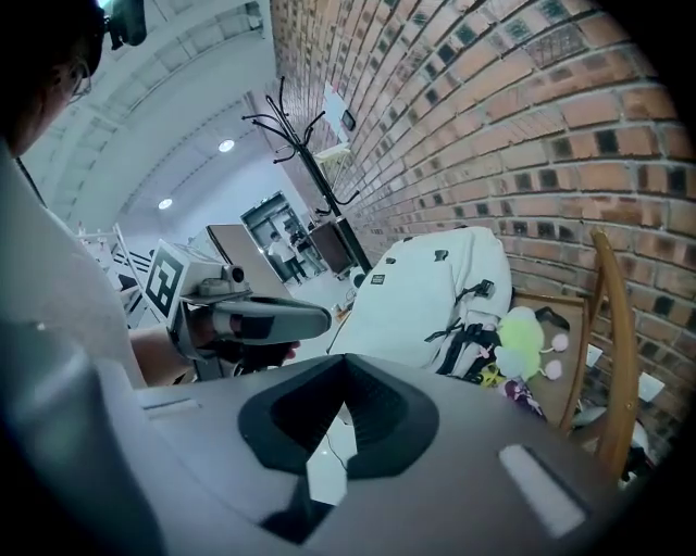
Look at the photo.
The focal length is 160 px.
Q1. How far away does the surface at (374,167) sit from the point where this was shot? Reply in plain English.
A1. 77.9 cm or so.

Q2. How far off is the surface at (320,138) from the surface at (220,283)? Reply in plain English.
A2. Best guess: 148.3 cm.

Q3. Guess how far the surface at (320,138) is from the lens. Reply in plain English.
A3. The camera is 109.7 cm from the surface at (320,138).

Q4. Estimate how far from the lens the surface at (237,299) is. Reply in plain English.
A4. 15.2 cm from the camera.

